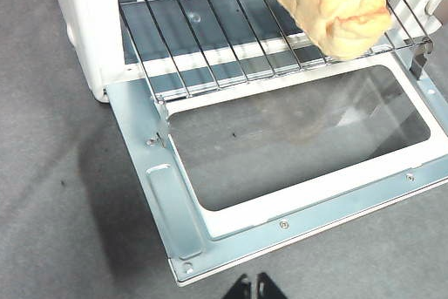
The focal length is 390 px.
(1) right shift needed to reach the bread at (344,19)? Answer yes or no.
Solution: Yes.
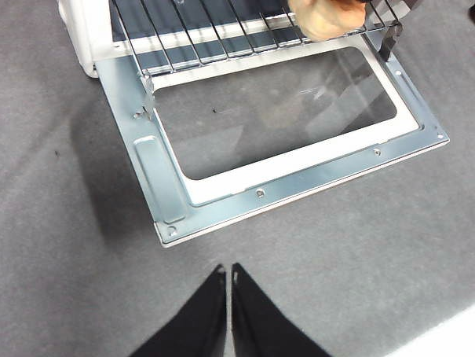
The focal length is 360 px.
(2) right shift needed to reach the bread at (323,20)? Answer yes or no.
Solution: Yes.
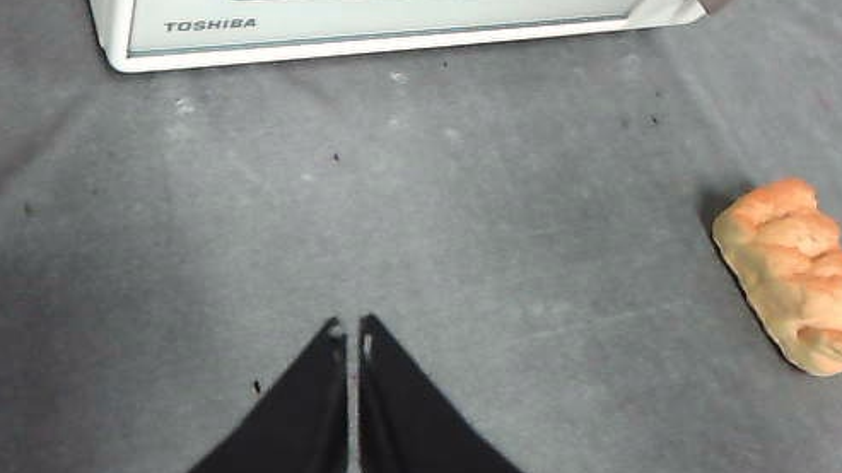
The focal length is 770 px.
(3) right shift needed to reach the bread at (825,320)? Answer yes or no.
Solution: Yes.
